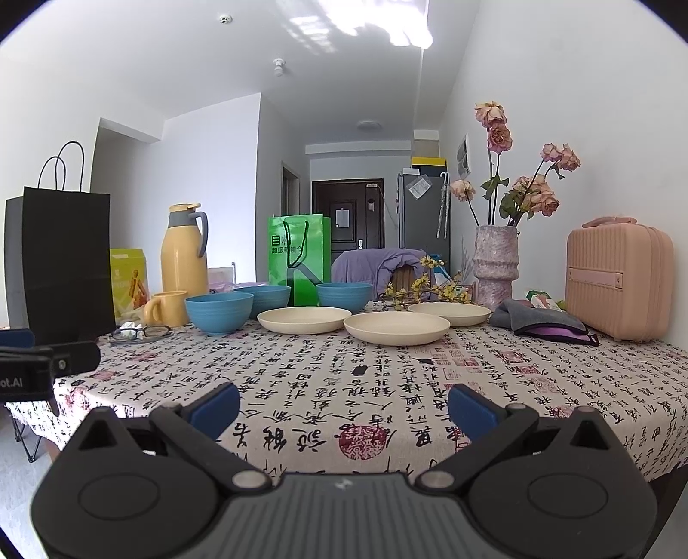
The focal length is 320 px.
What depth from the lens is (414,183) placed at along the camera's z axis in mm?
3238

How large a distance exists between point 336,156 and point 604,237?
506.9 cm

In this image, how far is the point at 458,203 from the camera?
2.837 m

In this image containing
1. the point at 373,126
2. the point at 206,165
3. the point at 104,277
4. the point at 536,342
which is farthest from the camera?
the point at 373,126

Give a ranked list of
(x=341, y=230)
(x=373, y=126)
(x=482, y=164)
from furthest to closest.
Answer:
(x=341, y=230)
(x=373, y=126)
(x=482, y=164)

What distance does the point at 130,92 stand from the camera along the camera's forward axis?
2.207m

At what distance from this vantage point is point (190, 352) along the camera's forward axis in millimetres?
489

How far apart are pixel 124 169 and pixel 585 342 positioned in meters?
4.681

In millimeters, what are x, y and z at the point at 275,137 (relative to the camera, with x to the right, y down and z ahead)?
(-835, -2087, 3382)

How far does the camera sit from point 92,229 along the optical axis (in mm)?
530

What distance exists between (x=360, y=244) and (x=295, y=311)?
461.4cm

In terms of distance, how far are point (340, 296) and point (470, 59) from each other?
7.599 feet

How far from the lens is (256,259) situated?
3170mm

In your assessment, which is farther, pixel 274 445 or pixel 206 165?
pixel 206 165

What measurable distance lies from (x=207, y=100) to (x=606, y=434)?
13.086 ft

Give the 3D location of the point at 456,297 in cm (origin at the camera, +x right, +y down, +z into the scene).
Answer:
(29.9, -3.7, 82.0)

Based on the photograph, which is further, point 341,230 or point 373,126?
point 341,230

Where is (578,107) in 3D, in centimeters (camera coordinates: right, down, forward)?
(78.2, -68.4, 68.9)

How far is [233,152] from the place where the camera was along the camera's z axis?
296.0 centimetres

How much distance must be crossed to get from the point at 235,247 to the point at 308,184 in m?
2.389

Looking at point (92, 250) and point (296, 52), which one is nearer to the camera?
point (92, 250)

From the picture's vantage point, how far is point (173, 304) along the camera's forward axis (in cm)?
66.9

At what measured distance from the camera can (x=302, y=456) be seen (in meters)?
0.249
